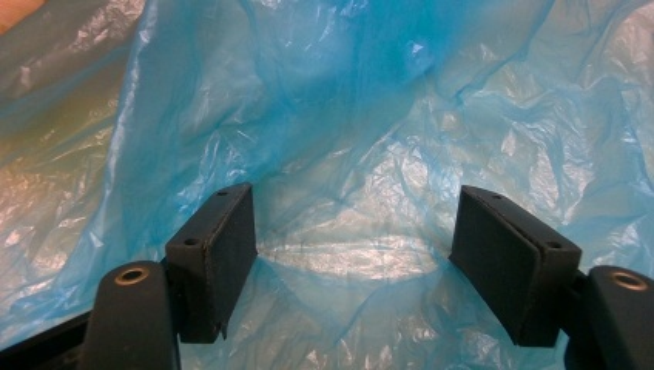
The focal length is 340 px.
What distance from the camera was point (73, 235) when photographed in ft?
0.366

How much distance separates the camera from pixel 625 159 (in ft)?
0.410

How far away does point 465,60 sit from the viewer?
152 millimetres

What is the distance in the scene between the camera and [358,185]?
0.389ft

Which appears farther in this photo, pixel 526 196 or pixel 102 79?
pixel 102 79

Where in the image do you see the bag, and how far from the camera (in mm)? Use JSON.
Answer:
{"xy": [363, 139], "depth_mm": 129}

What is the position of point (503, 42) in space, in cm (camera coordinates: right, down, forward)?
(8.5, -6.8, 15.9)

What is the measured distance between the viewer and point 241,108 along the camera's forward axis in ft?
0.439

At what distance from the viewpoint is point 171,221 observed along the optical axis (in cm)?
11.1

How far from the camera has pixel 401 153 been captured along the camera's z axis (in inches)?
4.96

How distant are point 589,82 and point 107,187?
0.201 m

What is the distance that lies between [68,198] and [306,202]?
0.275 ft

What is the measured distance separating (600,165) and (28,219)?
8.02 inches

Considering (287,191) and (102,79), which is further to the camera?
(102,79)

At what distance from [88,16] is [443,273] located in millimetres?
197

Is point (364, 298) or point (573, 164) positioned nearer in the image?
point (364, 298)

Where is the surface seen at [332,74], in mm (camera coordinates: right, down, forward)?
(2, -45, 137)

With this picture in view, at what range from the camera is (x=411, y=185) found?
0.389 ft
